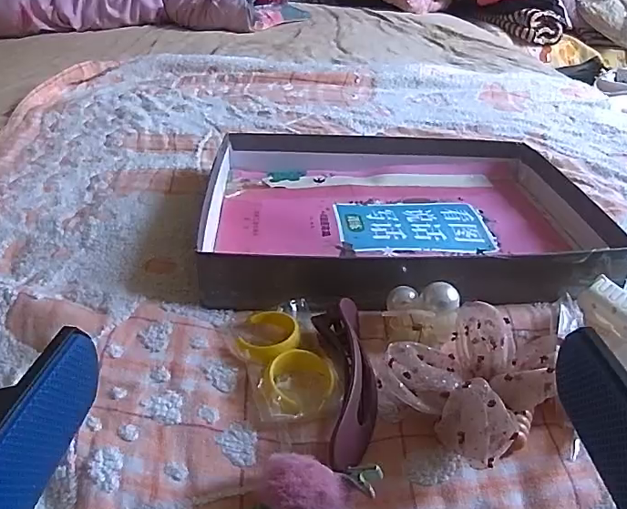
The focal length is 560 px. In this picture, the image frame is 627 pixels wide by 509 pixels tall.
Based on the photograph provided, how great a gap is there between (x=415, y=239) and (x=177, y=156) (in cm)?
27.4

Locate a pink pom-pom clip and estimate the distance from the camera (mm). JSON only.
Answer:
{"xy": [303, 491], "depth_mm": 215}

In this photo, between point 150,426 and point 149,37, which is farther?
point 149,37

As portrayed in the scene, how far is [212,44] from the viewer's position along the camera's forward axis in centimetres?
116.0

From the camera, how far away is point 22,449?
0.259 ft

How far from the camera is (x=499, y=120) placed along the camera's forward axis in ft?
2.400

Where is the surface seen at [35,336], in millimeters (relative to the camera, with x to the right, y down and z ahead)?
(-162, 52, 300)

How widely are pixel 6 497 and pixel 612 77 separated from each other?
6.184 ft

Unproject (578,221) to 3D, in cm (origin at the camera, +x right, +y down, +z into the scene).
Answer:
(22.0, -2.3, 43.2)

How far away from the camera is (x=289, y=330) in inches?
12.65

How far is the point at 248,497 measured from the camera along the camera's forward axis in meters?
0.238

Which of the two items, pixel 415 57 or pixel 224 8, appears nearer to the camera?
pixel 415 57

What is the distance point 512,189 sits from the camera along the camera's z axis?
0.524m

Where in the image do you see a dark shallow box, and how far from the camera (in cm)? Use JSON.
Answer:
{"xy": [416, 279], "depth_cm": 34.1}

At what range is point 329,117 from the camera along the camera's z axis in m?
0.688

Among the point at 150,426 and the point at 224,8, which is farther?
the point at 224,8

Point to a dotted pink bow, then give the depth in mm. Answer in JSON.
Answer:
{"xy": [471, 377], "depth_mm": 277}

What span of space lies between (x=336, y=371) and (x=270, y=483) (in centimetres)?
9.1

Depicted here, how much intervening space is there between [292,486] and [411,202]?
1.057 ft

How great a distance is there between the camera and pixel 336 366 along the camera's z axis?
0.302 meters

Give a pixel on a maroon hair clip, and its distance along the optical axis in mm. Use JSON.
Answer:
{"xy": [357, 397], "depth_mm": 267}
